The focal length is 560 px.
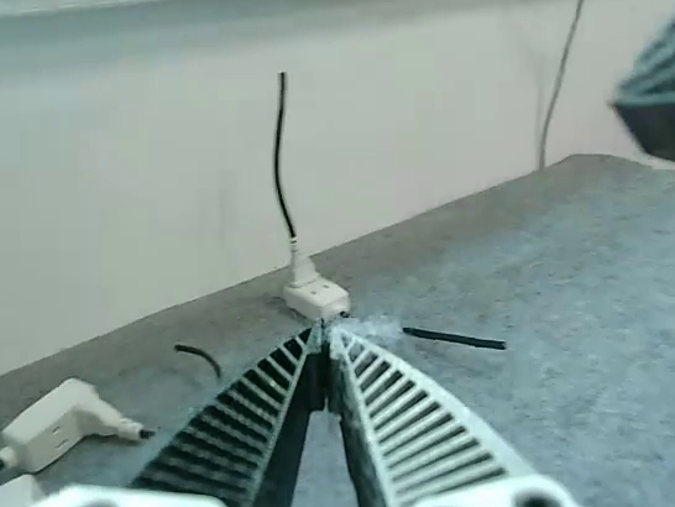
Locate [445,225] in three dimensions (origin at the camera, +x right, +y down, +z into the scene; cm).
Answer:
(11.6, -3.0, 59.5)

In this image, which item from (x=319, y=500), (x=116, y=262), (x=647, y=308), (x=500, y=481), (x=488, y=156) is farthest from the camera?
(x=488, y=156)

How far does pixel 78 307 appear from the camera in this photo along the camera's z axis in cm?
45.8

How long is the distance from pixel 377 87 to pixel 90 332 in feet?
1.151

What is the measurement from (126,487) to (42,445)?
0.270 meters

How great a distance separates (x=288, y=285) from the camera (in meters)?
0.473

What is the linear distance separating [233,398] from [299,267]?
361 mm

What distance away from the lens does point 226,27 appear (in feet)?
1.511

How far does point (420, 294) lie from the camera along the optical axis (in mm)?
452

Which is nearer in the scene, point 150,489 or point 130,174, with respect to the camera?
point 150,489

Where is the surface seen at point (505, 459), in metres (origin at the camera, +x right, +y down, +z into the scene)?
(0.025, 0.031, 0.083)

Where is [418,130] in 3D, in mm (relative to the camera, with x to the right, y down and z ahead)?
(89, -136, 612)

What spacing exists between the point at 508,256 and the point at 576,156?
35.9 centimetres

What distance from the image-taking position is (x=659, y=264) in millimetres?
444

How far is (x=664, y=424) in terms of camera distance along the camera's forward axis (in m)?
0.274

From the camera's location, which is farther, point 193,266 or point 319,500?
point 193,266

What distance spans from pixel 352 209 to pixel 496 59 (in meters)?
0.253

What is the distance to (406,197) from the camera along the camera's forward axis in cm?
62.6

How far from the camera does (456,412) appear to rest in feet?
0.312

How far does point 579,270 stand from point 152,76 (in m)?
0.374

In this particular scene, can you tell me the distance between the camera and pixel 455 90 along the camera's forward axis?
0.626 metres

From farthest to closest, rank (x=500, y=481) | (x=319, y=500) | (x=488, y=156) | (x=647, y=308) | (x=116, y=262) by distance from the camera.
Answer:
(x=488, y=156), (x=116, y=262), (x=647, y=308), (x=319, y=500), (x=500, y=481)

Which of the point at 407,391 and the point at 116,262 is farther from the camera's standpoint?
the point at 116,262
